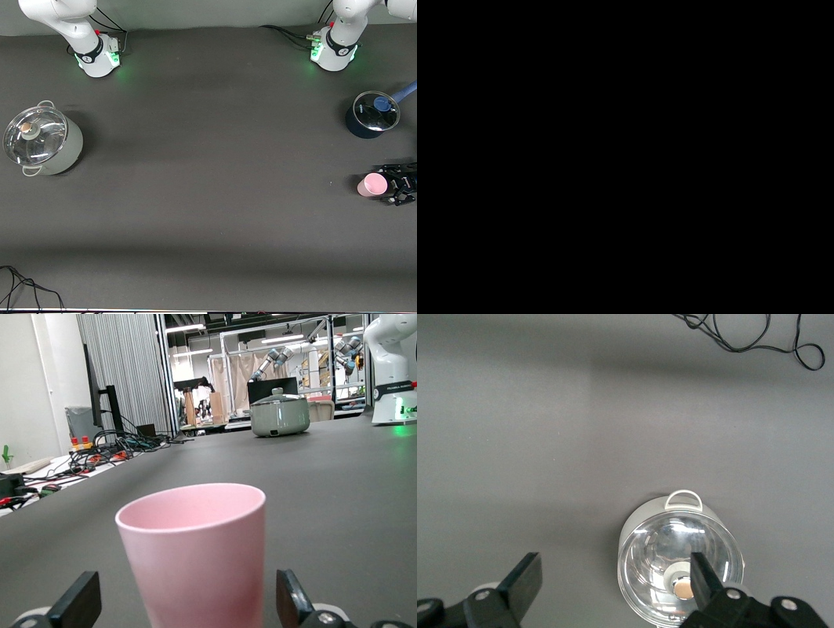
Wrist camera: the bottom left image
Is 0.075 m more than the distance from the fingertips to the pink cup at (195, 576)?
yes
